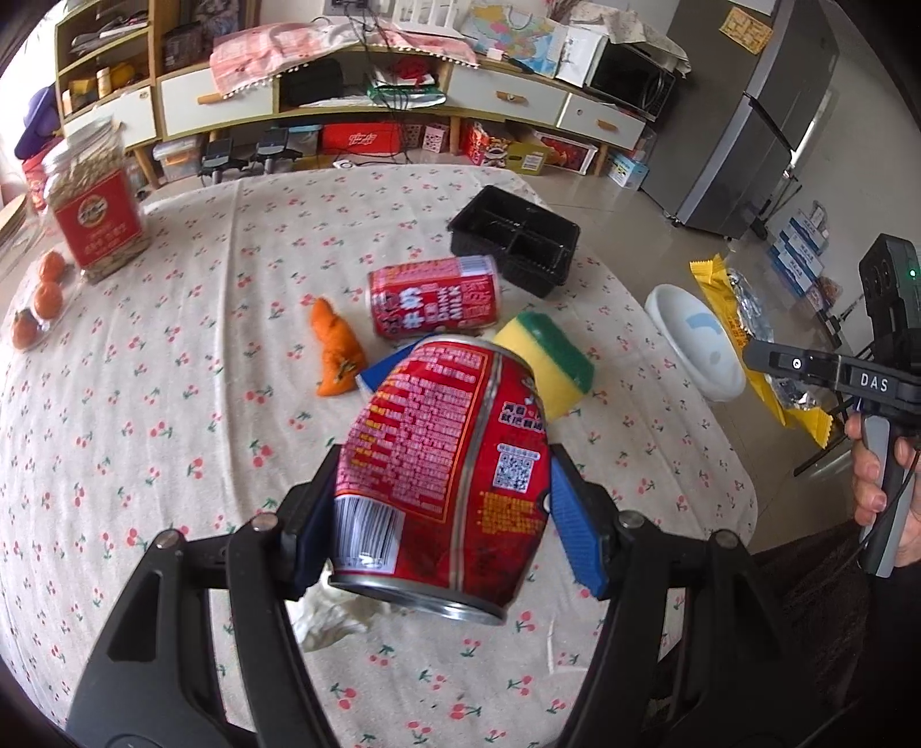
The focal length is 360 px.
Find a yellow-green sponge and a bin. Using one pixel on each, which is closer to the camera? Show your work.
Yellow-green sponge: pixel (547, 357), depth: about 18.8 cm
Bin: pixel (697, 346), depth: about 45.7 cm
Depths: 18.8 < 45.7
Closer: yellow-green sponge
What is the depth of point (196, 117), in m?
0.665
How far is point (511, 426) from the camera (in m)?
0.105
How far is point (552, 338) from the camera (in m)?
0.197
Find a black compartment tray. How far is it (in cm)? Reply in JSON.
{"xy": [516, 239], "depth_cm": 32.1}
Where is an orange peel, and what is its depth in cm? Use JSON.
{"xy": [337, 351], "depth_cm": 21.9}
